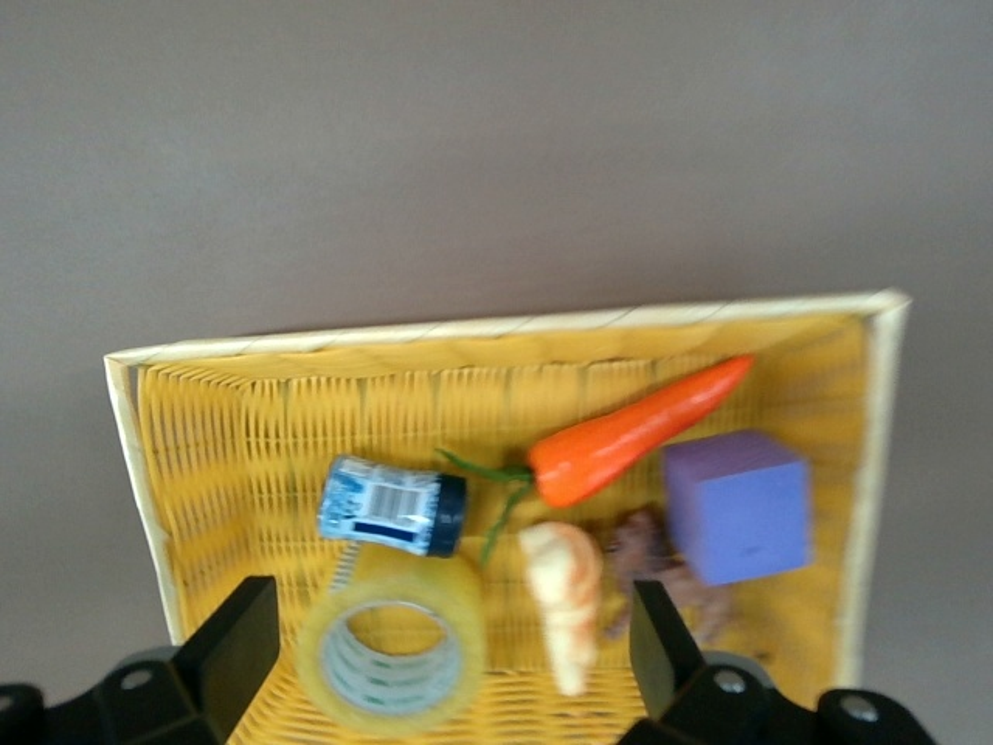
If a cloth is pulled across the picture starting from the left edge, which gets covered first: the purple cube at (740, 505) or the tape?
=> the tape
Reading the picture as a north-up map, is the purple cube at (740, 505) further south than the tape?
=> no
If this photo were rotated a quarter turn anticlockwise, which part would the purple cube at (740, 505) end up in, top or bottom?
=> top
